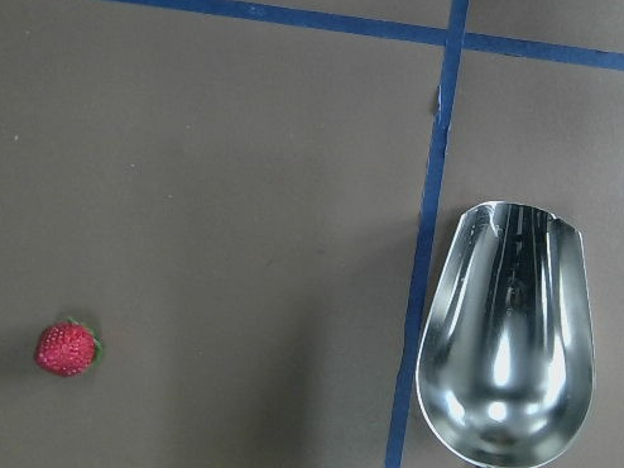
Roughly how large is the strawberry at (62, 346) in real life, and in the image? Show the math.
Physical span ≈ 3.3 cm
Opposite edges: (40, 335), (93, 362)
Apparent span = √((93 - 40)² + (362 - 335)²) = 59 px
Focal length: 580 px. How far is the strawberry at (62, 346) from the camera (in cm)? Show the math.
Distance = focal length · physical span / apparent span = 580 · 3.3 / 59 = 32.4 cm
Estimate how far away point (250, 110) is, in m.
0.352
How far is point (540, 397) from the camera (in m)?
0.330
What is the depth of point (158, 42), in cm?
35.1
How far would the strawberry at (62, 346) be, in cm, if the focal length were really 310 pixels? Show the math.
Distance = focal length · physical span / apparent span = 310 · 3.3 / 59 = 17.3 cm
